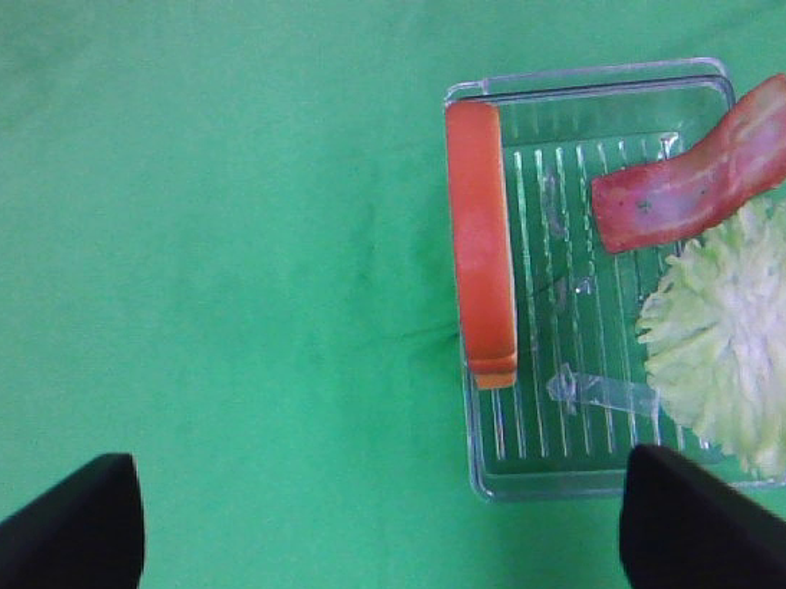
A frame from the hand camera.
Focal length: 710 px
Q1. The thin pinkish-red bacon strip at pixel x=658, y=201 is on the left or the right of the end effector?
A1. right

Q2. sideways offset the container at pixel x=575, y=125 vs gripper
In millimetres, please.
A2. 106 millimetres to the right

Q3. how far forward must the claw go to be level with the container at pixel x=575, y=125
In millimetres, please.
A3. roughly 278 millimetres

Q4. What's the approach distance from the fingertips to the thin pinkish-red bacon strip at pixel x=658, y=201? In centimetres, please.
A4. roughly 26.4 centimetres

